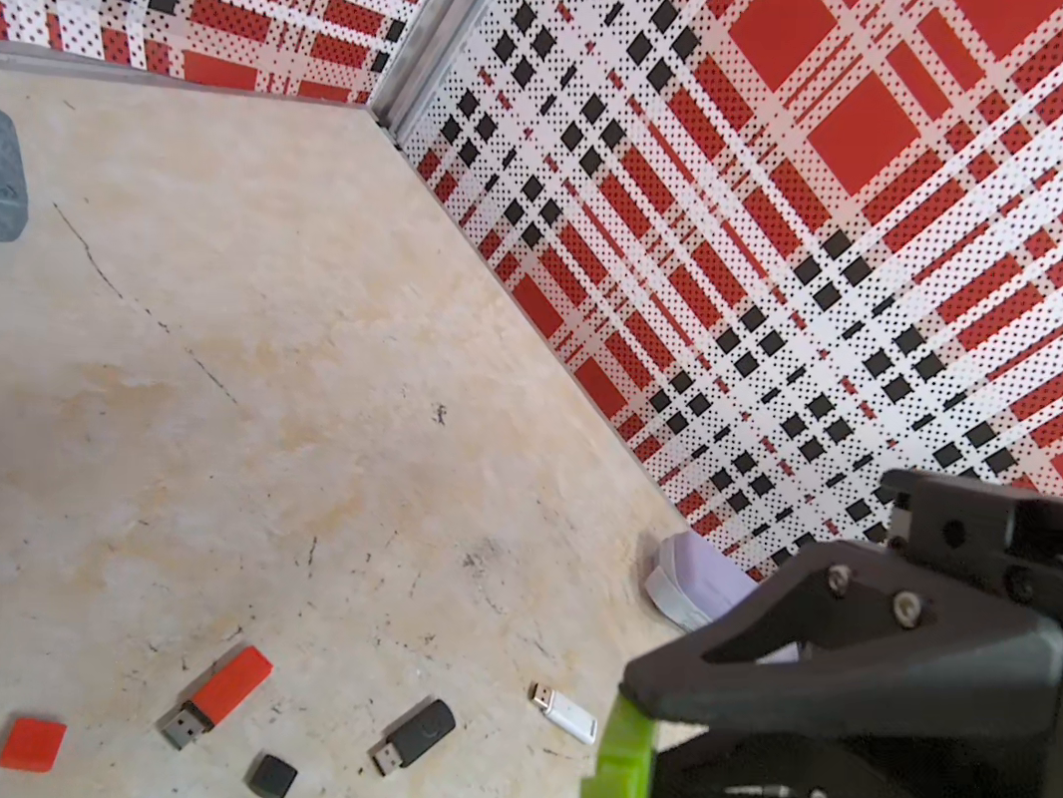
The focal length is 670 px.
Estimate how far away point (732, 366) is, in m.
0.72
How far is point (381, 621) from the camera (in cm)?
40.2
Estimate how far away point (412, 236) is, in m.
0.63
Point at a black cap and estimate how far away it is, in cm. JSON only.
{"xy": [273, 776], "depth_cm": 31.4}
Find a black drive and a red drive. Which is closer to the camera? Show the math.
Black drive: at (415, 734), depth ≈ 37.3 cm
Red drive: at (217, 695), depth ≈ 31.4 cm
Compare the depths: 31.4 < 37.3
Closer to the camera: red drive
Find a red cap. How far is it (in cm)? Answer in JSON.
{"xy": [31, 743], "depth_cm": 26.3}
